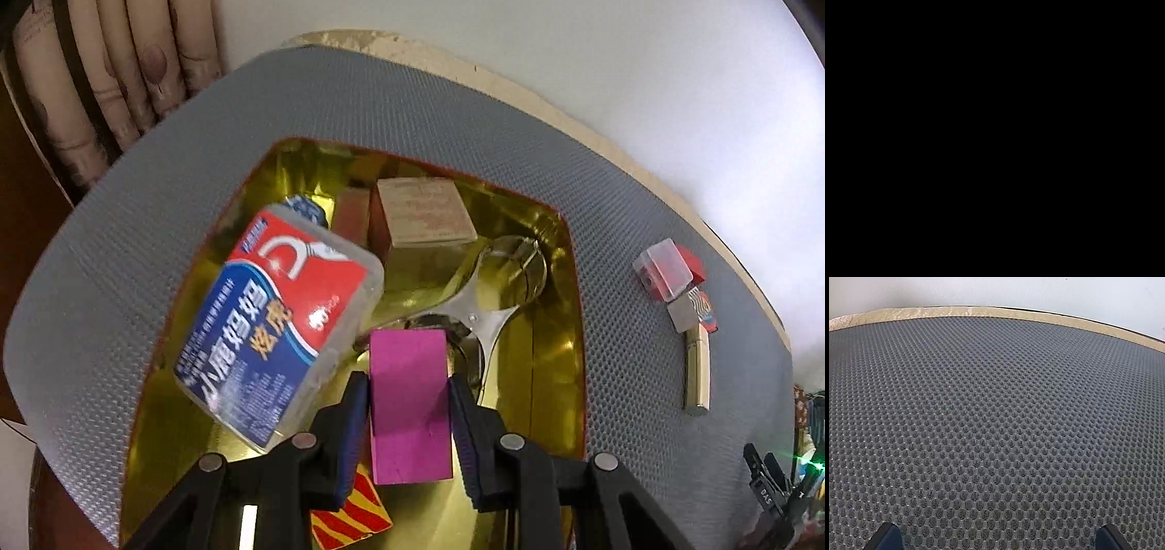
If you stretched a string from the grey mat at 1020,434 straight to point 967,290, how long would it be, in cm? Answer in JSON.
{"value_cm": 28.3}
Measure how much further back point 1074,388 is relative to the grey mat at 1020,434. I need it in cm. Answer in JSON.
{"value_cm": 4.4}
I wonder if point 996,483 is further away from the camera than point 851,335. Answer in JSON.
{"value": false}
depth check: point 908,389 beyond point 1122,481? Answer in JSON.
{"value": true}
Please report the distance between the lens and point 1133,308. I need it in cm. Answer in JSON.
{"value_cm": 35.6}
Report the depth value at point 967,290. I need it in cm. Answer in JSON.
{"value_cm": 35.1}
